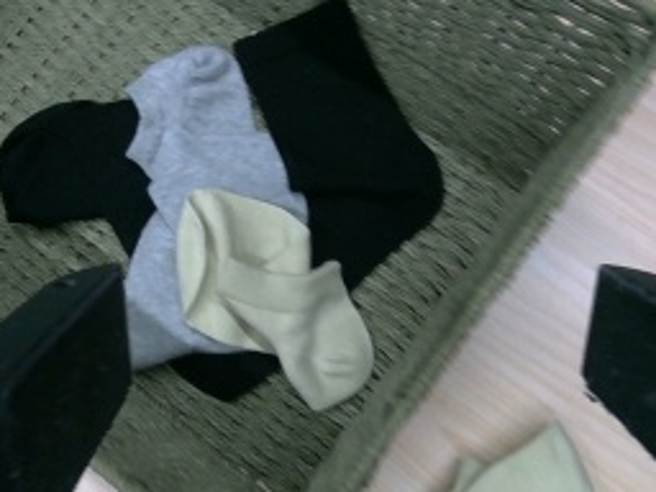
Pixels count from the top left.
### Report the depth value at point x=14, y=32. Use a full sentence.
Relative to the camera, point x=14, y=32 sits at a depth of 35.2 cm.

### When you look at this photo, can you tell me which of the two, point x=352, y=226 or point x=521, y=226, is positioned farther away from the camera that took it? Use a full sentence.
Of point x=352, y=226 and point x=521, y=226, the more remote from the camera is point x=352, y=226.

### Would you say point x=208, y=211 sits under 18 cm away from the camera?
nope

### whats closer to the camera point x=131, y=416 or point x=401, y=180
Use a full sentence.
Between point x=131, y=416 and point x=401, y=180, the one closer to the camera is point x=131, y=416.

### What distance separates point x=313, y=490 from the camera? Use a full sentence.
From the lens, point x=313, y=490 is about 24.6 cm away.

### what is distance between point x=14, y=32 and point x=401, y=180
Use a full sentence.
The distance separating point x=14, y=32 and point x=401, y=180 is roughly 26.6 cm.

